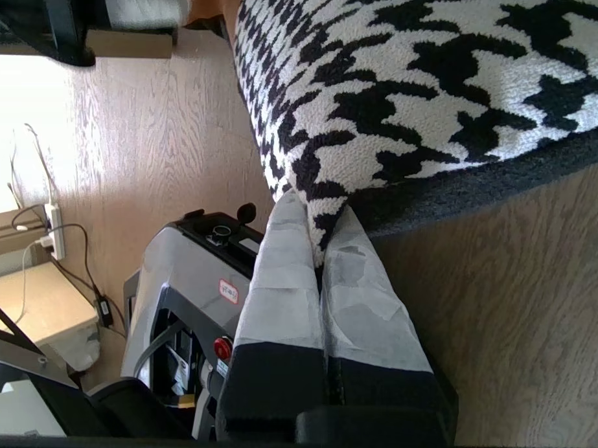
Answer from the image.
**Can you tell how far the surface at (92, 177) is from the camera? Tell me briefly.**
Estimated at 1.198 meters.

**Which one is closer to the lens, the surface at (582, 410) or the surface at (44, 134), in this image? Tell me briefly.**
Looks like the surface at (582, 410).

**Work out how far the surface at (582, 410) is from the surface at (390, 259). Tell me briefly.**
My estimate is 0.293 meters.

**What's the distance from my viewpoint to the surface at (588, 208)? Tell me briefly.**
I'd estimate 0.467 meters.

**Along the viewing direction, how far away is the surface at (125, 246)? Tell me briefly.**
It's roughly 1.177 meters from the lens.

